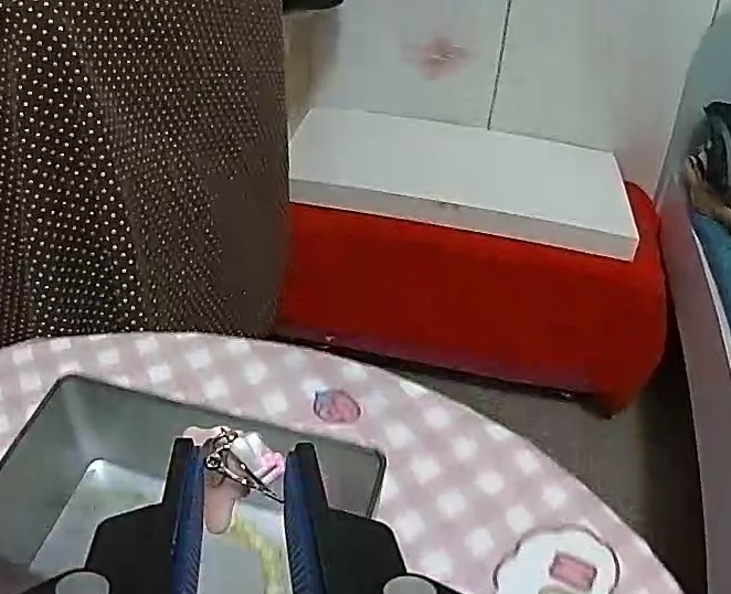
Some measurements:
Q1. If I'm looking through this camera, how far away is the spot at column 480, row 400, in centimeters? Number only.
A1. 128.9

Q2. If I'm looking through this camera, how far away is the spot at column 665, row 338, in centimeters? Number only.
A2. 114.5

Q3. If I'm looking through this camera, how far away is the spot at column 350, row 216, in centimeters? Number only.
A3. 113.7

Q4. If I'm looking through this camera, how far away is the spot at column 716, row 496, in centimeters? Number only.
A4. 80.4

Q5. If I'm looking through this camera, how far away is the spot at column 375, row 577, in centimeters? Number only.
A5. 8.7

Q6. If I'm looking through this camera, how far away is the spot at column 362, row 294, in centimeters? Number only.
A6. 119.9

